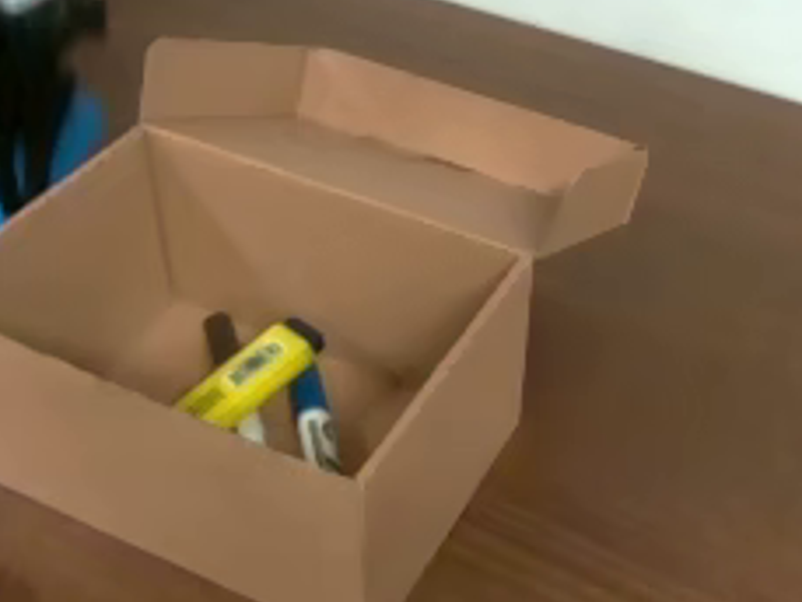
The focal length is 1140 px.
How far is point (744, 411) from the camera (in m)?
0.54
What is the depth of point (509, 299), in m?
0.44
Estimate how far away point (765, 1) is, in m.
0.71
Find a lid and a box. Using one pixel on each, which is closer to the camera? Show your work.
Lid: pixel (471, 162), depth: about 59.1 cm
Box: pixel (330, 194), depth: about 47.7 cm
Compare the depths: 47.7 < 59.1
Closer to the camera: box
